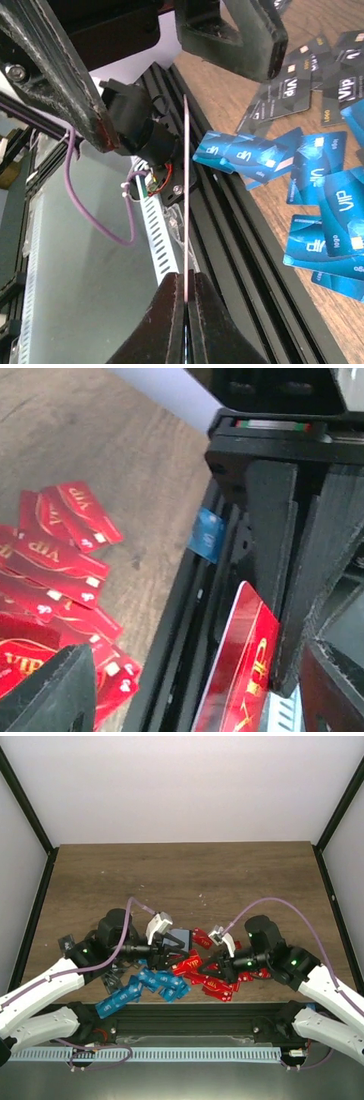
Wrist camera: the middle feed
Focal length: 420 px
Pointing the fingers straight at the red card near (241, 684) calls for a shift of twelve millimetres to the right and twenty-one millimetres down.
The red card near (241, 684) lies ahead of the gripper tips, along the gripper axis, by fourteen millimetres.
